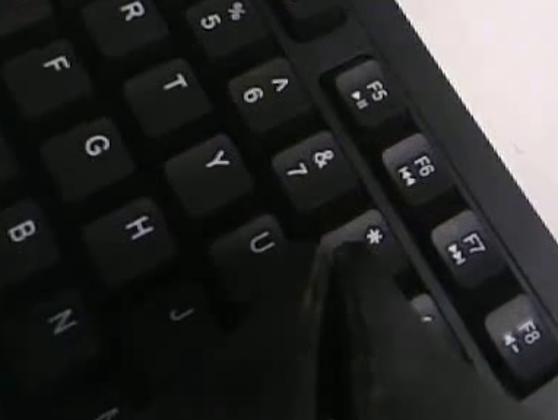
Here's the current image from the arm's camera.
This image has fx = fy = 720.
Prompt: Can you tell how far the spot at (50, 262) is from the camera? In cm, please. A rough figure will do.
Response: 14 centimeters

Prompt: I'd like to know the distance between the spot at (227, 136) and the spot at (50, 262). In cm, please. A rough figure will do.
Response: 4 centimeters

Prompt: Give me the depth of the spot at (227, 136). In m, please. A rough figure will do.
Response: 0.15 meters

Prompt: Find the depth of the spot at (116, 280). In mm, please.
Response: 138 millimeters

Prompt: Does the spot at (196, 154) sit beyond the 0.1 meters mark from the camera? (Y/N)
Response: Y

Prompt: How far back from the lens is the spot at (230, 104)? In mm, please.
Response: 150 millimeters

